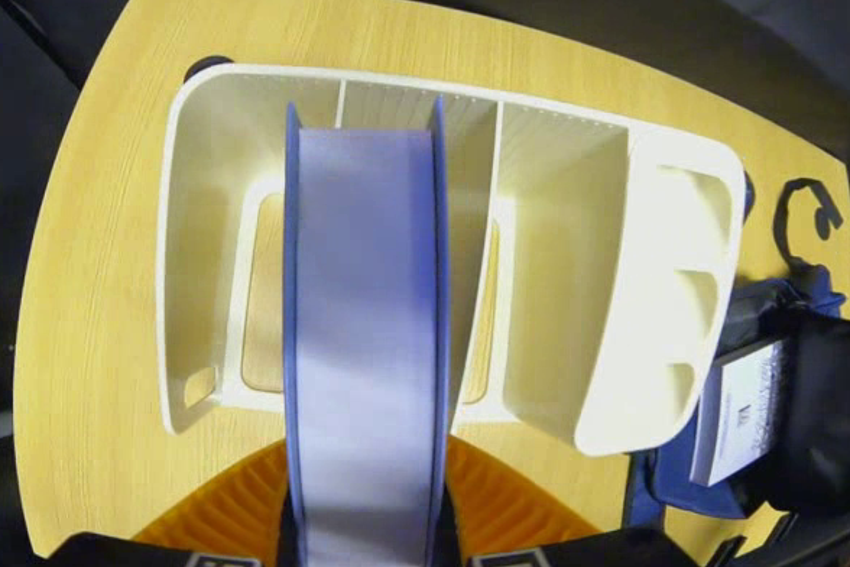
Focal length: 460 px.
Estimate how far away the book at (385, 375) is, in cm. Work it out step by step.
Real size ≈ 4.0 cm
Edges: (283, 376), (448, 375)
Size in the image = sqrt((448 - 283)^2 + (376 - 375)^2) = 165 px
Depth = focal length * real size / size in the image = 460 * 4.0 / 165 = 11.2 cm
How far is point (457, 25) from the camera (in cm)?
43.2
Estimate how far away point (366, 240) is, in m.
0.109
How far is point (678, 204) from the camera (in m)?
0.240
